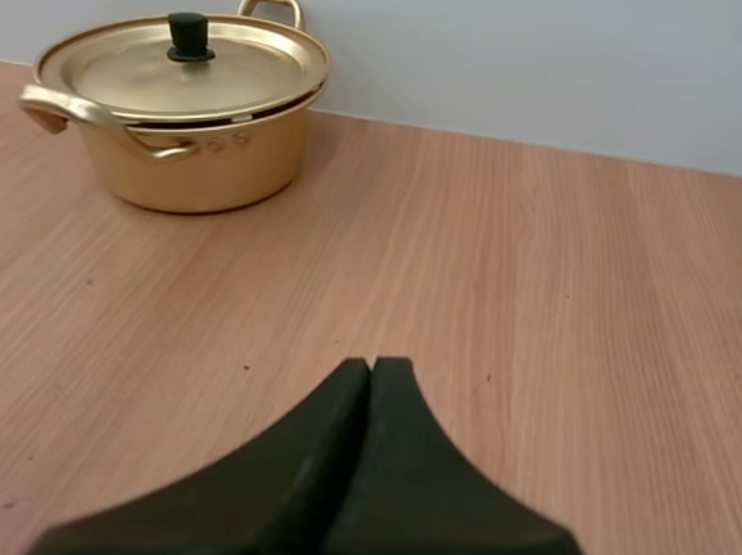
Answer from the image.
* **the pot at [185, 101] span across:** 5 inches
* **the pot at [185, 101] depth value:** 13 inches
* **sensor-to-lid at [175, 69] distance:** 14 inches
